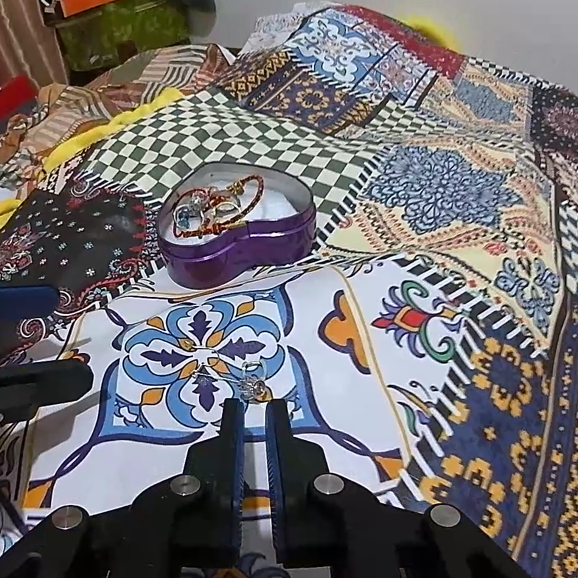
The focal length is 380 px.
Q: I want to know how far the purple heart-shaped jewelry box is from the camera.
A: about 22.4 cm
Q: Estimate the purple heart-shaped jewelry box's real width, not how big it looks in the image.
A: about 9.9 cm
